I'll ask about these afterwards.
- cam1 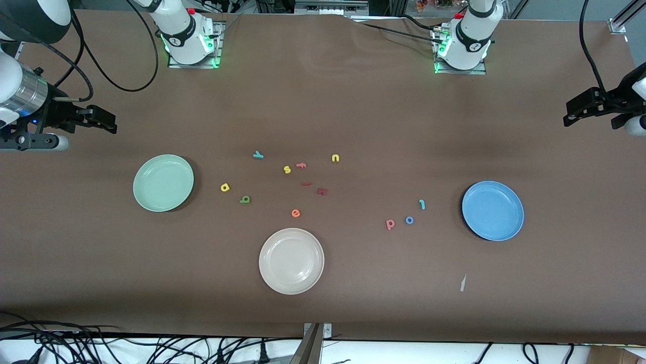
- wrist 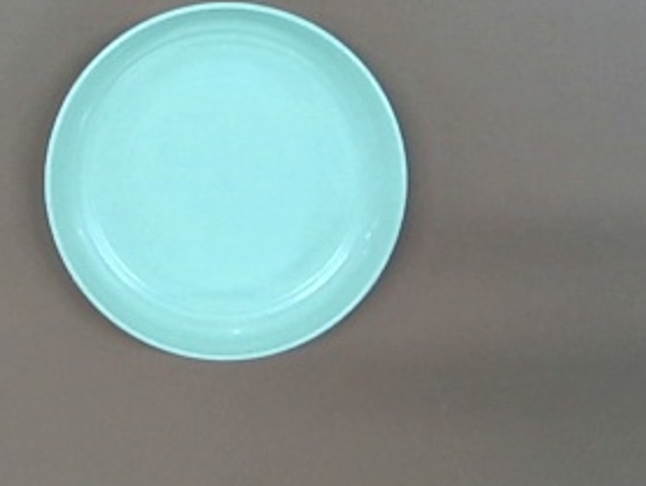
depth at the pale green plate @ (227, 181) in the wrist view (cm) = 51.4
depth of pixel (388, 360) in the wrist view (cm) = 55.4
